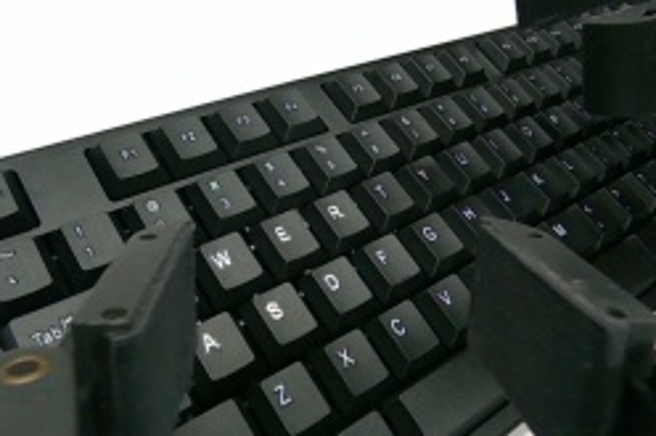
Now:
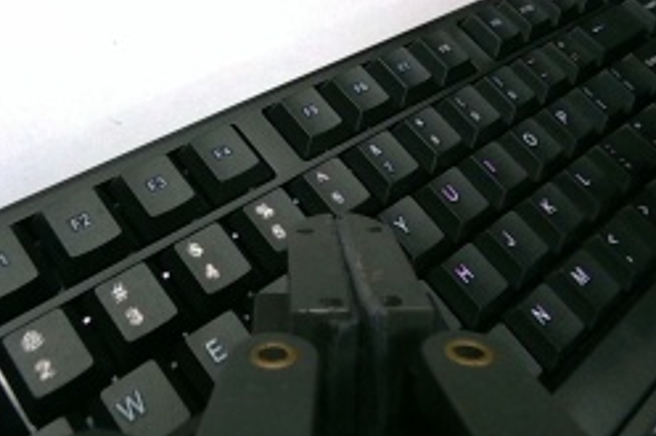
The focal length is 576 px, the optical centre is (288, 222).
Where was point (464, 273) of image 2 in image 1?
[468, 213]
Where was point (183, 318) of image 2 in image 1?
[260, 209]
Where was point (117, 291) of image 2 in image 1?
[213, 185]
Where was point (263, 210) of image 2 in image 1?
[320, 148]
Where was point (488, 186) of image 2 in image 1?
[491, 158]
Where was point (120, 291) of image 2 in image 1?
[215, 186]
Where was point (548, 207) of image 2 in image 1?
[538, 180]
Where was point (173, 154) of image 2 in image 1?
[256, 104]
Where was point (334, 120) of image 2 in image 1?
[375, 96]
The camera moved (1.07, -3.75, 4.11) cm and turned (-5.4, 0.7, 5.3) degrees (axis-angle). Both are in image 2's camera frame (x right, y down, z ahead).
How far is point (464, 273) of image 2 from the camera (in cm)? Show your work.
In image 1: (468, 213)
Lens distortion: small
Corrected for the turn = (468, 213) rotated by (5.4, -0.7, -5.3) degrees = (457, 142)
Shift in y = 142 - 273 = -131 px
Pixels from centre = 142 - 222 = -80 px
Depth = (focal length · move down - pixels from centre · move ahead) / shift = (576 · (-3.75) - (-80) · 4.11) / (-131) = (-2160 - (-328.8)) / (-131) = -1831.2 / (-131) = 14.0 cm
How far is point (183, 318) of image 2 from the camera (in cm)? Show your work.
In image 1: (260, 209)
Lens distortion: small
Corrected for the turn = (260, 209) rotated by (5.4, -0.7, -5.3) degrees = (249, 157)
Shift in y = 157 - 318 = -161 px
Pixels from centre = 157 - 222 = -65 px
Depth = (focal length · move down - pixels from centre · move ahead) / shift = (576 · (-3.75) - (-65) · 4.11) / (-161) = (-2160 - (-267.15)) / (-161) = -1892.85 / (-161) = 11.8 cm
